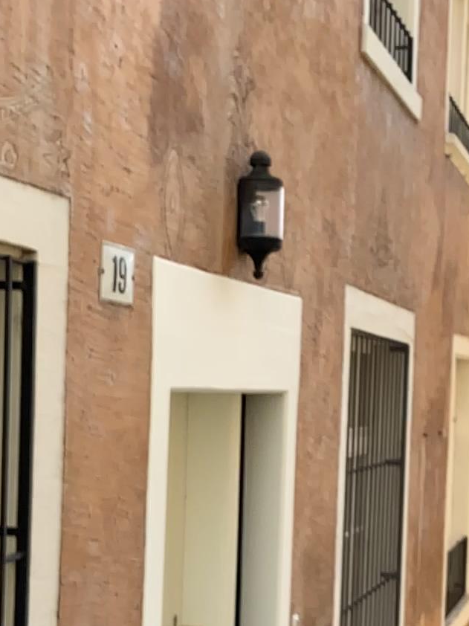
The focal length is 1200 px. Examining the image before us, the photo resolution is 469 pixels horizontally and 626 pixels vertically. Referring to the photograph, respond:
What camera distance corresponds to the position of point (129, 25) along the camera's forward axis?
338 cm

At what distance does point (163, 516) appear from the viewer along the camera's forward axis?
420 cm

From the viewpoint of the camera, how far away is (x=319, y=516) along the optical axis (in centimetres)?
493

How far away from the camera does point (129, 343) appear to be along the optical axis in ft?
11.0

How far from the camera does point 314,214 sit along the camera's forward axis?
4914 mm

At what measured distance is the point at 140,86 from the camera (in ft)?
11.3

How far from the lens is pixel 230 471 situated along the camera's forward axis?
465cm

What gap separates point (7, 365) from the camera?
9.52 ft

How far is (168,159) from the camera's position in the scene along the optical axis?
3.61 meters
